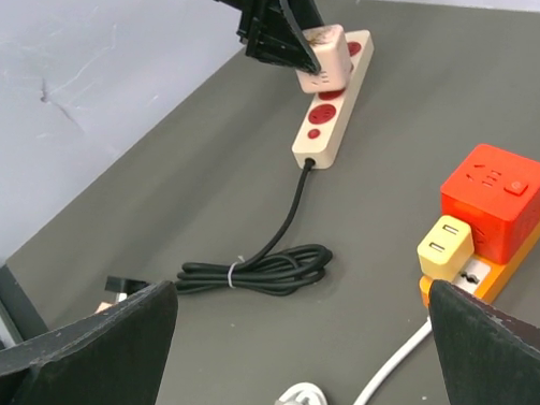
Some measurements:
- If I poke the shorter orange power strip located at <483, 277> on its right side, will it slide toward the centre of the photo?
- Yes
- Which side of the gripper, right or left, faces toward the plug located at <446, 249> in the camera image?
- Right
